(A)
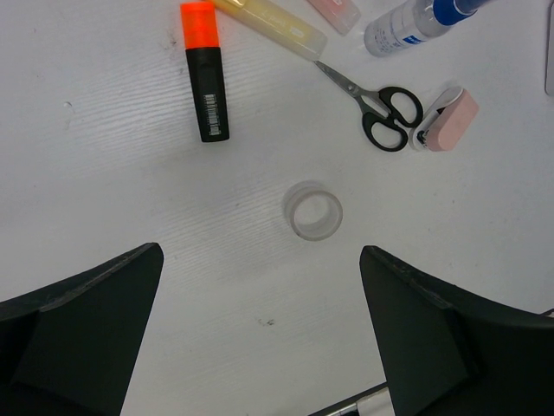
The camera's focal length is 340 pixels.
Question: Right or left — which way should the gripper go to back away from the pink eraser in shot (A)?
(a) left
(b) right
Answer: (a)

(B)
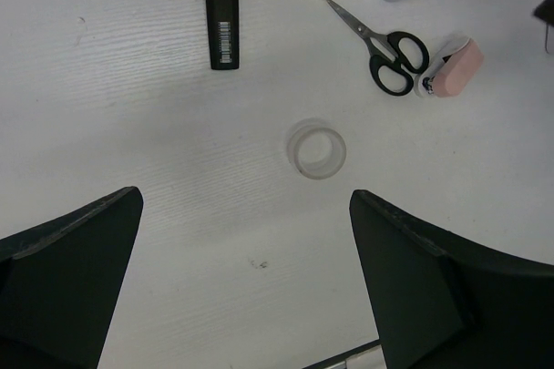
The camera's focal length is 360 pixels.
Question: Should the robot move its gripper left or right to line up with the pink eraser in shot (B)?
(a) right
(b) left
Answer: (a)

